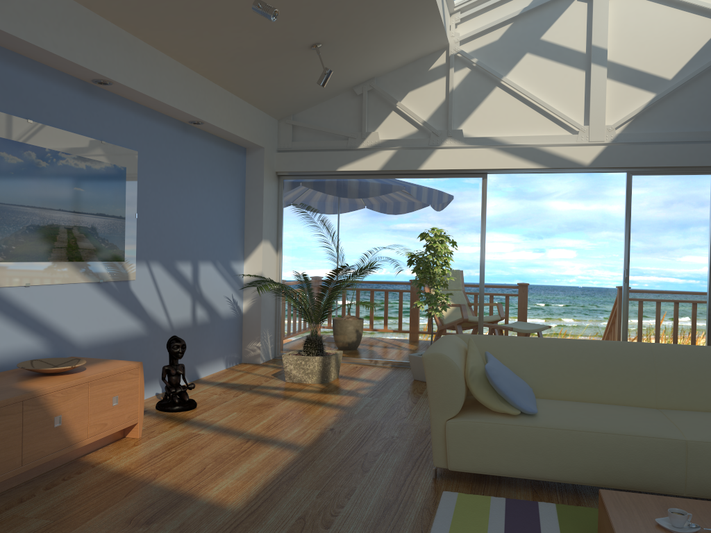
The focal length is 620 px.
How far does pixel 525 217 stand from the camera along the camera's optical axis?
1232cm

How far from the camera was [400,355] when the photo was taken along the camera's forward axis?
20.8 feet

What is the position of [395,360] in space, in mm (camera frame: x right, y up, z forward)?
(412, -971, 6354)

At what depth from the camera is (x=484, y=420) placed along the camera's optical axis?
3015 millimetres

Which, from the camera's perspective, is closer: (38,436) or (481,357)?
(38,436)

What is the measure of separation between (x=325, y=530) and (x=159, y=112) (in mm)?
3475

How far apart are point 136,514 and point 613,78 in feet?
17.7

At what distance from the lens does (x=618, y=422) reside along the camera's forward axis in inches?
116

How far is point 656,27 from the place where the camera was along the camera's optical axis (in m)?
5.69

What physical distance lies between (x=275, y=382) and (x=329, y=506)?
2.72 meters

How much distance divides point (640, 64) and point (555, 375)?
12.0 feet

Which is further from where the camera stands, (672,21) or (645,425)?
(672,21)

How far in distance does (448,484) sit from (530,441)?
1.51 feet

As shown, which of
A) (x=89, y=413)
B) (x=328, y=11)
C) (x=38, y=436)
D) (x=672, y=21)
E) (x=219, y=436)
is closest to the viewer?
(x=38, y=436)

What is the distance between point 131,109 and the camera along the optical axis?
4408 mm

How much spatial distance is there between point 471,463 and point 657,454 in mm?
842

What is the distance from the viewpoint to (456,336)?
148 inches

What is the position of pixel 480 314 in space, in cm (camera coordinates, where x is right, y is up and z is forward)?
(124, -47, 611)

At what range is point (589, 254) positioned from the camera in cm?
1201

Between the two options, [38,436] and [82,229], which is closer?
[38,436]

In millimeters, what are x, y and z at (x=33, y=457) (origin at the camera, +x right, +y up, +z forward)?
(-1502, -890, 2874)

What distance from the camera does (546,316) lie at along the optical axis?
40.2 feet

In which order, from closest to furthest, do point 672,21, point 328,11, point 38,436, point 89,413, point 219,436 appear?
point 38,436
point 89,413
point 219,436
point 328,11
point 672,21
